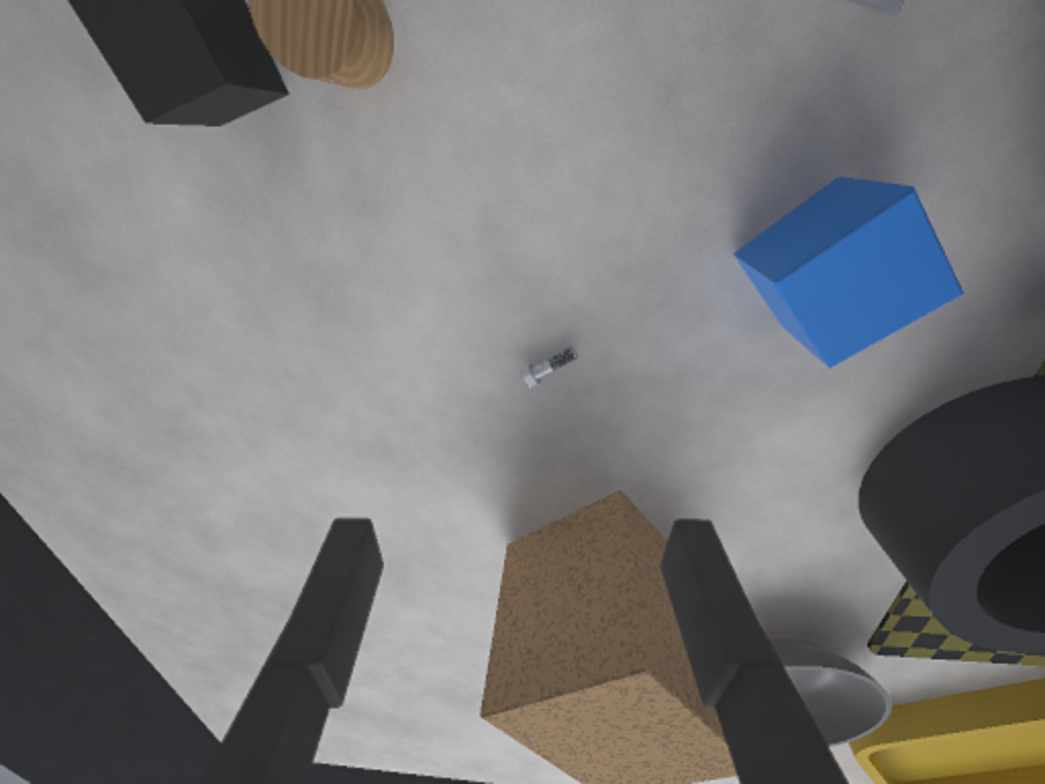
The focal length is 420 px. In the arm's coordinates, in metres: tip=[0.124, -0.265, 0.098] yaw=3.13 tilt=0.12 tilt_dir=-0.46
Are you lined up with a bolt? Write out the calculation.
Bolt: pixel (545, 366)
Where the gripper would land: (543, 373)
Offset right in the picture ≈ 0.001 m
Offset up in the picture ≈ 0.004 m
Picture right, in the arm's axes = (cos(yaw), sin(yaw)) = (cos(3.13), sin(3.13)) = (-1.000, 0.012)
Picture up, in the arm's axes = (-sin(yaw), cos(yaw)) = (-0.012, -1.000)
Move = offset right × picture right + offset up × picture up = 0.001 × (-1.000, 0.012) + 0.004 × (-0.012, -1.000) = (-0.001, -0.004) m
New position = tip + move = (0.124, -0.265) + (-0.001, -0.004) = (0.123, -0.269) m
Distance to move = √((-0.001)² + (-0.004)²) = 0.004 m
Lined up (within 0.02 m)? 0.004 < 0.02, so yes
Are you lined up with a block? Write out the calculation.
Block: pixel (184, 58)
Where the gripper would land: (543, 373)
Offset right in the picture ≈ -0.101 m
Offset up in the picture ≈ 0.104 m
Picture right, in the arm's axes = (cos(yaw), sin(yaw)) = (cos(3.13), sin(3.13)) = (-1.000, 0.012)
Picture up, in the arm's axes = (-sin(yaw), cos(yaw)) = (-0.012, -1.000)
Move = offset right × picture right + offset up × picture up = -0.101 × (-1.000, 0.012) + 0.104 × (-0.012, -1.000) = (0.100, -0.105) m
New position = tip + move = (0.124, -0.265) + (0.100, -0.105) = (0.224, -0.370) m
Distance to move = √(0.100² + (-0.105)²) = 0.145 m
Lined up (within 0.02 m)? 0.145 ≥ 0.02, so no
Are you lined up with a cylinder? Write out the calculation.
Cylinder: pixel (327, 39)
Where the gripper would land: (543, 373)
Offset right in the picture ≈ -0.060 m
Offset up in the picture ≈ 0.108 m
Picture right, in the arm's axes = (cos(yaw), sin(yaw)) = (cos(3.13), sin(3.13)) = (-1.000, 0.012)
Picture up, in the arm's axes = (-sin(yaw), cos(yaw)) = (-0.012, -1.000)
Move = offset right × picture right + offset up × picture up = -0.060 × (-1.000, 0.012) + 0.108 × (-0.012, -1.000) = (0.059, -0.109) m
New position = tip + move = (0.124, -0.265) + (0.059, -0.109) = (0.183, -0.374) m
Distance to move = √(0.059² + (-0.109)²) = 0.124 m
Lined up (within 0.02 m)? 0.124 ≥ 0.02, so no
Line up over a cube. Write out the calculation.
Cube: pixel (850, 266)
Where the gripper would land: (543, 373)
Offset right in the picture ≈ 0.086 m
Offset up in the picture ≈ 0.057 m
Picture right, in the arm's axes = (cos(yaw), sin(yaw)) = (cos(3.13), sin(3.13)) = (-1.000, 0.012)
Picture up, in the arm's axes = (-sin(yaw), cos(yaw)) = (-0.012, -1.000)
Move = offset right × picture right + offset up × picture up = 0.086 × (-1.000, 0.012) + 0.057 × (-0.012, -1.000) = (-0.087, -0.056) m
New position = tip + move = (0.124, -0.265) + (-0.087, -0.056) = (0.037, -0.321) m
Distance to move = √((-0.087)² + (-0.056)²) = 0.103 m
Lined up to begin with (within 0.02 m)? 0.103 ≥ 0.02, so no
